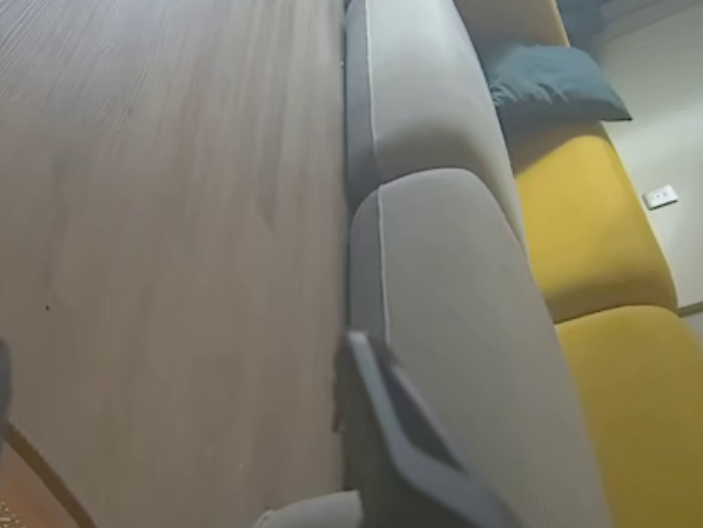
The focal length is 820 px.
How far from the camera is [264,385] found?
1.27m

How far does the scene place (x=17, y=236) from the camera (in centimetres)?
80.8

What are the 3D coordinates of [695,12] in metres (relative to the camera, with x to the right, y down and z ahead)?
(1.361, -1.018, 3.586)

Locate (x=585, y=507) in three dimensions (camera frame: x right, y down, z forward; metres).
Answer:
(0.369, 0.397, 1.419)

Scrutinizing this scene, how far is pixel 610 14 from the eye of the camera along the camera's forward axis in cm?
384.6

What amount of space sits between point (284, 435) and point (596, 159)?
167.2cm

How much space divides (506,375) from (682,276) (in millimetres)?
1367

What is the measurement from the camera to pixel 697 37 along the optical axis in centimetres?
344.9

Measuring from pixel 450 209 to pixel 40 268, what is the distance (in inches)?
44.13

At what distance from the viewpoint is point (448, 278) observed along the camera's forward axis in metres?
1.65

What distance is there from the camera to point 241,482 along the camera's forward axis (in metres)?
1.09

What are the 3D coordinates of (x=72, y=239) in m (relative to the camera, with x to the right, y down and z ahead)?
(-0.320, -0.027, 0.898)

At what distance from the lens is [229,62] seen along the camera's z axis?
1616 mm

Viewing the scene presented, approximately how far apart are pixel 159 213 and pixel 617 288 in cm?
148.5

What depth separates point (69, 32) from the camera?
3.424 feet

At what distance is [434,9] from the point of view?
2.58m
